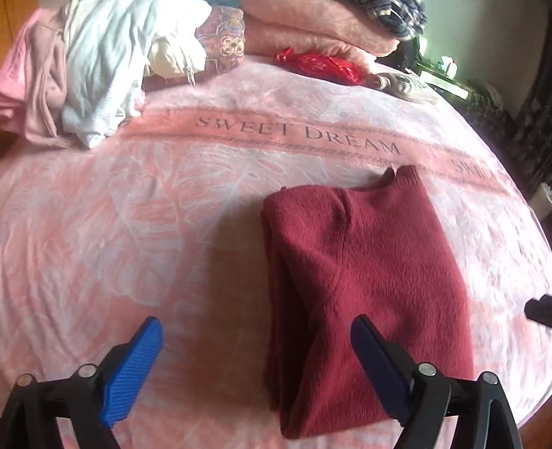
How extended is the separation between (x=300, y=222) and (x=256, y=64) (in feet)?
2.428

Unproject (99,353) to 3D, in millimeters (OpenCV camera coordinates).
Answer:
(-199, 143, 208)

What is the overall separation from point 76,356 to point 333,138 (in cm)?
55.0

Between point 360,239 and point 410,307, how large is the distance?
92 millimetres

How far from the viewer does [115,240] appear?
0.299 meters

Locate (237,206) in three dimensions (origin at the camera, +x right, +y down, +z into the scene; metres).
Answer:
(-0.052, -0.025, 0.348)

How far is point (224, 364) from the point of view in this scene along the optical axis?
0.225 m

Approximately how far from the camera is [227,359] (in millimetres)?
228

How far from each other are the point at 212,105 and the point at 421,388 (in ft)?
1.999

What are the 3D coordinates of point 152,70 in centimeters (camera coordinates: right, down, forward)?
(-28.4, -37.9, 47.6)

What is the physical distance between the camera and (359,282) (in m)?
0.233

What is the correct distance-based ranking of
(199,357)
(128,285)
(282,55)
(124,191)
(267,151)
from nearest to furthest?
(199,357)
(128,285)
(124,191)
(267,151)
(282,55)

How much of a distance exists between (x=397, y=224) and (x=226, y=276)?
0.216 m

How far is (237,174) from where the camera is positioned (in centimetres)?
38.9

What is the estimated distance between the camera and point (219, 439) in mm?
174

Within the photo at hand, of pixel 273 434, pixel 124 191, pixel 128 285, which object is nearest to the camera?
pixel 273 434

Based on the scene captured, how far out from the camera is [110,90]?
15.17 inches

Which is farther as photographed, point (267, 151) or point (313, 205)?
point (267, 151)

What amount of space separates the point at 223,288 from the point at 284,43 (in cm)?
88.9

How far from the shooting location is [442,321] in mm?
211

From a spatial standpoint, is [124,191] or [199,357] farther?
[124,191]

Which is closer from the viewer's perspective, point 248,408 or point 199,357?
point 248,408

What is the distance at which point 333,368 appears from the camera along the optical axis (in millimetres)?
169
